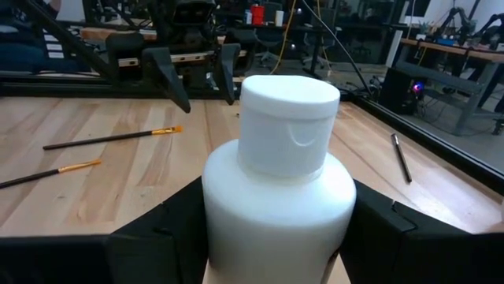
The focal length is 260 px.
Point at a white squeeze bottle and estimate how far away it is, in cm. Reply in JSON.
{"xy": [279, 185], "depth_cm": 7.3}
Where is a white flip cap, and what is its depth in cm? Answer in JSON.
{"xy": [289, 102], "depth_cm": 6.3}
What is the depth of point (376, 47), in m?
4.839
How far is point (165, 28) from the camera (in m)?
0.307
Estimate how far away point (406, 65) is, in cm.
319.9
